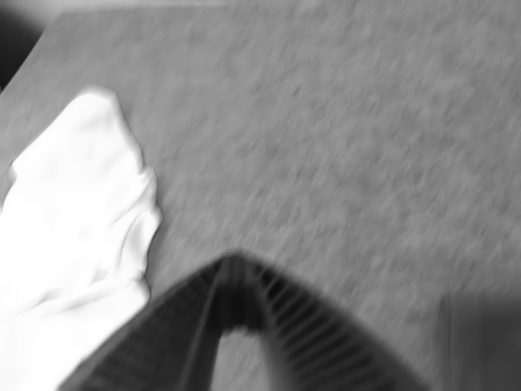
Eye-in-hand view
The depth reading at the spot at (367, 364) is 0.088 meters.
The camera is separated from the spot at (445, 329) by 0.269 meters.
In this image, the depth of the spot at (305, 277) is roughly 0.312 meters.
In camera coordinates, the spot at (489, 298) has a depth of 0.270 meters.
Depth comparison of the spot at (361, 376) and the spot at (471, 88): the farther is the spot at (471, 88).
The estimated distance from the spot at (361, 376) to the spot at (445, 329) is 0.206 meters.
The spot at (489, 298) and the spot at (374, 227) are 0.079 meters apart.
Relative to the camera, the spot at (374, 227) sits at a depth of 0.319 meters.
